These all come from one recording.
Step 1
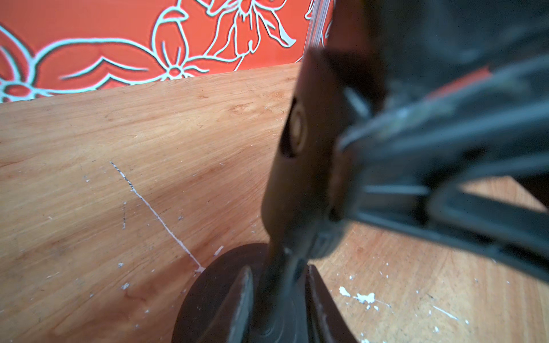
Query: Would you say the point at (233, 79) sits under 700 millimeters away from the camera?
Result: Yes.
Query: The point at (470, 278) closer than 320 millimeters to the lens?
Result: Yes.
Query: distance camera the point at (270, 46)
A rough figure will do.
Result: Approximately 575 millimeters.
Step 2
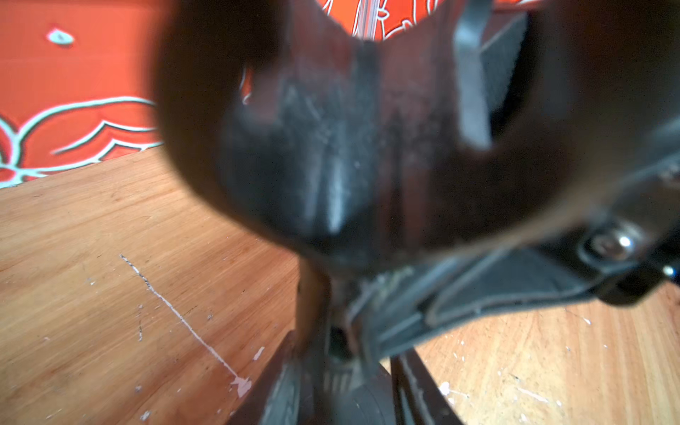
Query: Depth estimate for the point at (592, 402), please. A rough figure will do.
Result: Approximately 185 millimeters.
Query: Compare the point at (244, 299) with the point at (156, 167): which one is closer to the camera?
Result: The point at (244, 299).
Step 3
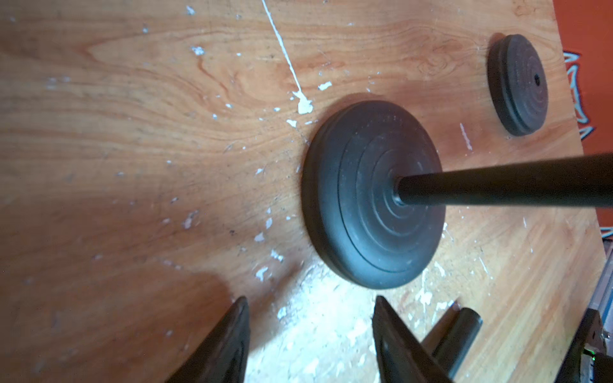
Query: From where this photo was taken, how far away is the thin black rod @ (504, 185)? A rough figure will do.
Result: Approximately 78 millimeters.
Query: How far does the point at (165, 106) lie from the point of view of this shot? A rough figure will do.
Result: Approximately 95 millimeters.
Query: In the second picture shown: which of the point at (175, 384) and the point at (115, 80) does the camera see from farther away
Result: The point at (115, 80).
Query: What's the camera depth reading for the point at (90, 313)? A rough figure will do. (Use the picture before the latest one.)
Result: Approximately 191 millimeters.
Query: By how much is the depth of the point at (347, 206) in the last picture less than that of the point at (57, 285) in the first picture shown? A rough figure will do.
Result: 29 millimeters.
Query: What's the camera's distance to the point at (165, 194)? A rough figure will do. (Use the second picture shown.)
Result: Approximately 300 millimeters.
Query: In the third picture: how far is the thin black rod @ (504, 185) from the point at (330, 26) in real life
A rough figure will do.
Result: Approximately 130 millimeters.
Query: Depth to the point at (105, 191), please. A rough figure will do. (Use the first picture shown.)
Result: Approximately 201 millimeters.
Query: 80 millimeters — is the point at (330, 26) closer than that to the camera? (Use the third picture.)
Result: No.
